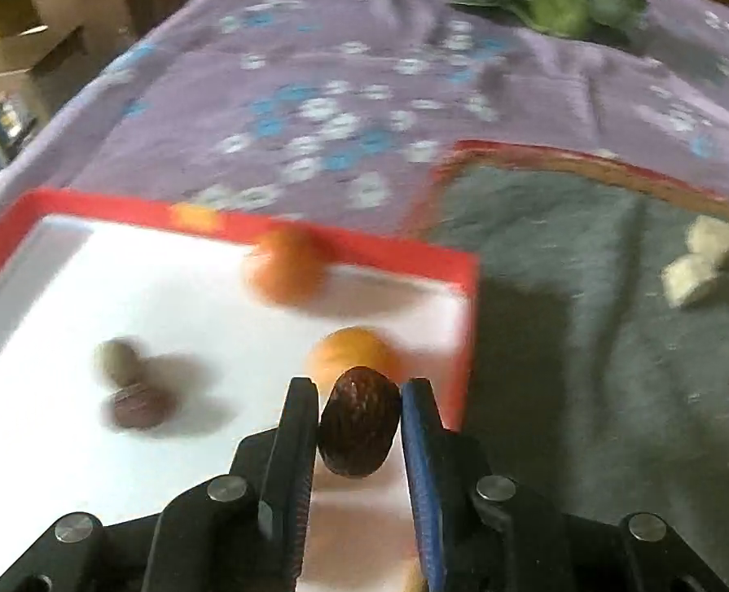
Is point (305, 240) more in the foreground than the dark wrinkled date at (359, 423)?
No.
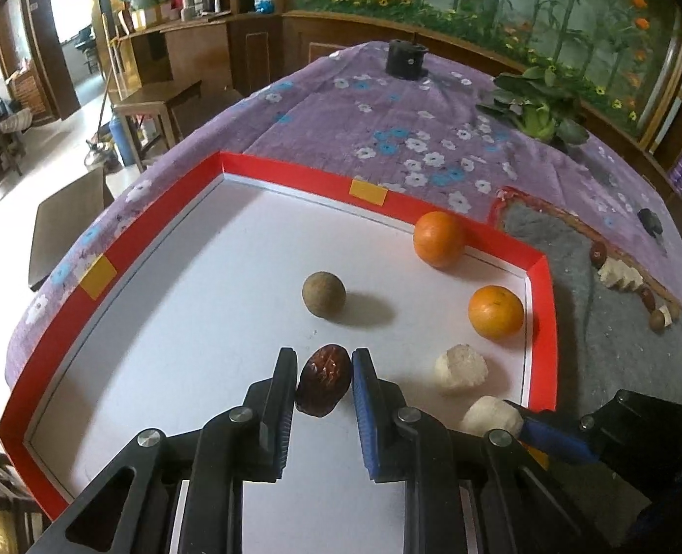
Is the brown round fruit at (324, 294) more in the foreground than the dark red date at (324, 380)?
No.
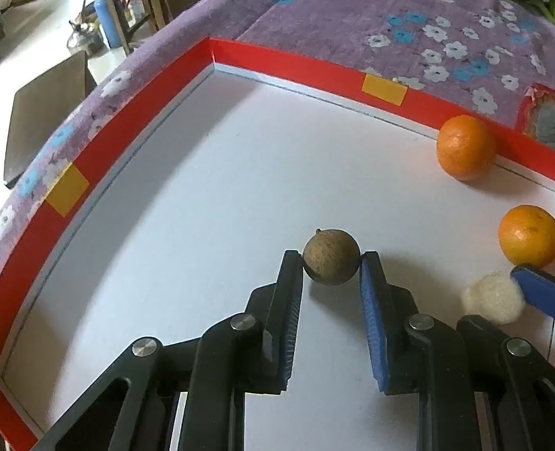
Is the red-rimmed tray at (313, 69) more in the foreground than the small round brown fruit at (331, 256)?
No.
